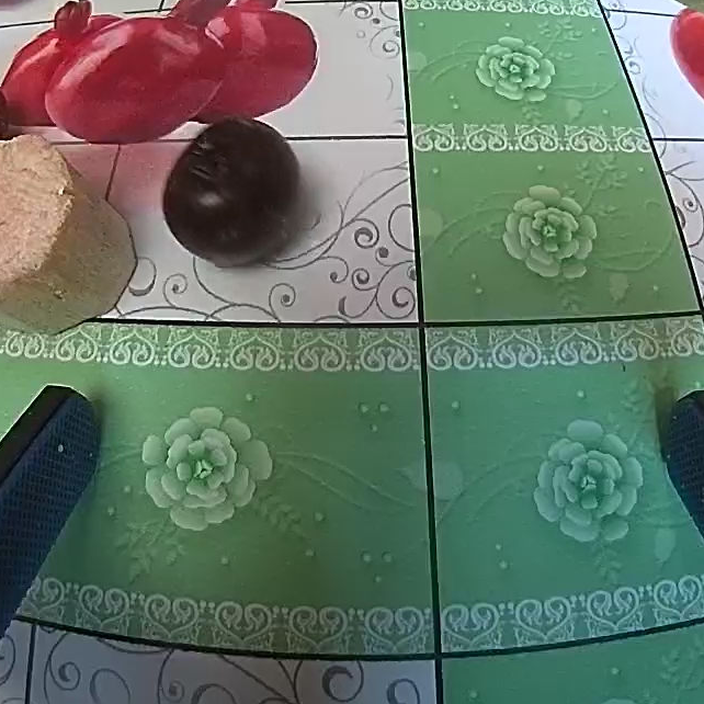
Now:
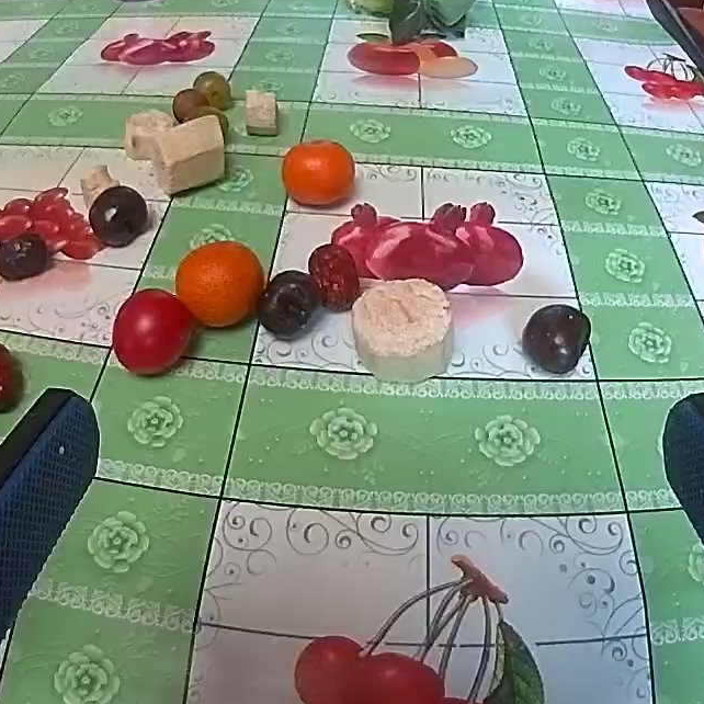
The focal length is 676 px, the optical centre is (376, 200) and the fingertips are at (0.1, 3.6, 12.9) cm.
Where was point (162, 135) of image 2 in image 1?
out of view
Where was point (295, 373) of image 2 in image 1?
out of view
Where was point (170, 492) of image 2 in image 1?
out of view
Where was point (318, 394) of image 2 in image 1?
out of view
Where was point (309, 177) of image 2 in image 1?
out of view
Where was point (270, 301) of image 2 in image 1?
out of view
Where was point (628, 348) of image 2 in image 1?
[502, 244]
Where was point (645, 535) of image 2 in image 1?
out of view
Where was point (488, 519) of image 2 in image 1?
[138, 648]
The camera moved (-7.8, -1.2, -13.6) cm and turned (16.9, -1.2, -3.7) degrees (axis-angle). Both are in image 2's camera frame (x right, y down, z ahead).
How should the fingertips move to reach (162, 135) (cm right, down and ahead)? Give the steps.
Match in image 1: out of view, so can't triangulate
Depth ≈ 31.7 cm
Right of the camera ≈ -10.4 cm
Down from the camera ≈ -3.2 cm
Offset = (right, down, depth) − fingertips = (-10.4, -3.2, 31.7) − (0.1, 3.6, 12.9) = (-10.5, -6.8, 18.8) cm
Between the fingers? no
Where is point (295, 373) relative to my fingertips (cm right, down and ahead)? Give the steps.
Match in image 1: out of view, so can't triangulate
Depth ≈ 24.9 cm
Right of the camera ≈ -3.1 cm
Down from the camera ≈ 6.6 cm
Offset = (right, down, depth) − fingertips = (-3.1, 6.6, 24.9) − (0.1, 3.6, 12.9) = (-3.2, 3.0, 12.0) cm
Between the fingers? no
